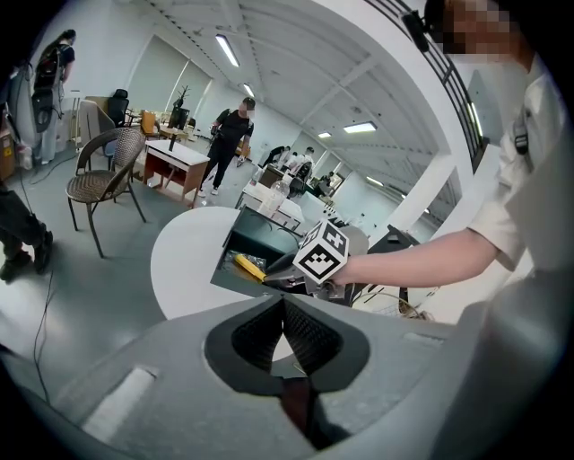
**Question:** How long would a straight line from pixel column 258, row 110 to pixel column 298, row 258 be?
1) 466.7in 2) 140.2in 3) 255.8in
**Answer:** 3

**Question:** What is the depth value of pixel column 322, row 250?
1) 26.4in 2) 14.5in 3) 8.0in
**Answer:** 3

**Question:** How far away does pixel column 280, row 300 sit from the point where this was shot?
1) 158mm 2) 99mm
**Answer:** 2

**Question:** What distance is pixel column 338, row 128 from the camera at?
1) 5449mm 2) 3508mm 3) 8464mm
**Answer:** 2

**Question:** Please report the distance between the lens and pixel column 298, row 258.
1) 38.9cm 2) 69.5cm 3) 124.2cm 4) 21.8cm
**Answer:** 4

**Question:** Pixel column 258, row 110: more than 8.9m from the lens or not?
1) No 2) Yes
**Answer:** 1

